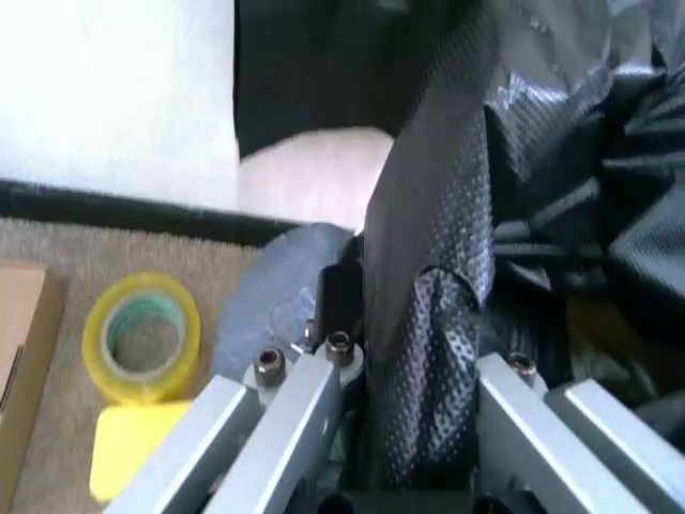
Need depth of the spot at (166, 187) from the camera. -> 0.461 m
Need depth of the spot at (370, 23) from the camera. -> 0.304 m
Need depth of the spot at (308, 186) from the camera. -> 0.492 m
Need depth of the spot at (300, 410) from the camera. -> 0.074 m
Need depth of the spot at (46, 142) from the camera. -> 0.389 m
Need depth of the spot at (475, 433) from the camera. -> 0.084 m
